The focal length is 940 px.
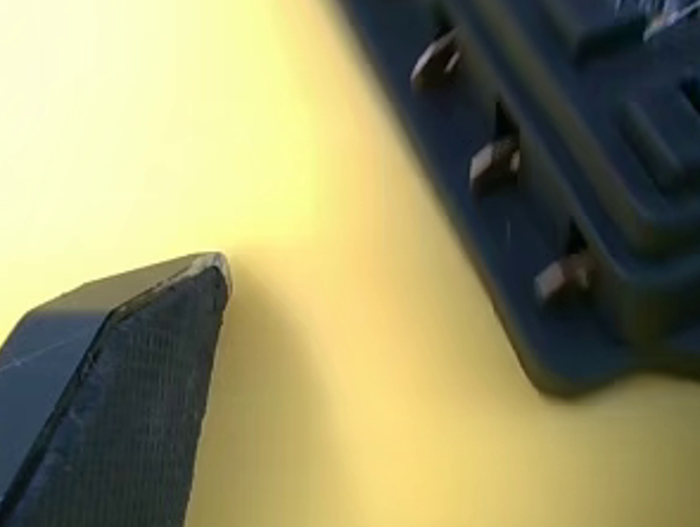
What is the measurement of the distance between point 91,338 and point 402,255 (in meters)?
0.042

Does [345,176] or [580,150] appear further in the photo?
[345,176]

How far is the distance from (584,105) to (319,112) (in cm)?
4.4

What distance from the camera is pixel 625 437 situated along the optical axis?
0.309 ft

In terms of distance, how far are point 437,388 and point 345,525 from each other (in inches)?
0.66

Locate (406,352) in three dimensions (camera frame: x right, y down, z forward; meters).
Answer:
(0.006, 0.009, 0.101)

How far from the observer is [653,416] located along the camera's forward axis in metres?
0.095

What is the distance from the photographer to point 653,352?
90 mm

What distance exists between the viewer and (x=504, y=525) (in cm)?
9.1

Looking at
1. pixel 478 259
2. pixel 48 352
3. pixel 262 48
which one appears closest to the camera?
pixel 48 352

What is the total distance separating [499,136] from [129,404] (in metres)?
0.047

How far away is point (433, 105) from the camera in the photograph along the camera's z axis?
104 millimetres

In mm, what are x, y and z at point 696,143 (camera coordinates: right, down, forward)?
(29, -10, 76)

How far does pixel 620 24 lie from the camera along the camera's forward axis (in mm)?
83

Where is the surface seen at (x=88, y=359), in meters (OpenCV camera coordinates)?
(-0.019, 0.007, 0.072)

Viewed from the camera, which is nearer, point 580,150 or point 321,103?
point 580,150

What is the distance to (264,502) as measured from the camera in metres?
0.095

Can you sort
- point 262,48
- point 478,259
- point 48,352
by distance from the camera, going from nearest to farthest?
point 48,352 → point 478,259 → point 262,48

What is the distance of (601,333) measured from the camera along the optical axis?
0.300 feet

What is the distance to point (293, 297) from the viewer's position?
0.106 meters

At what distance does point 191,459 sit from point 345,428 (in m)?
0.016

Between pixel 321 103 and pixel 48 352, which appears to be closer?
pixel 48 352
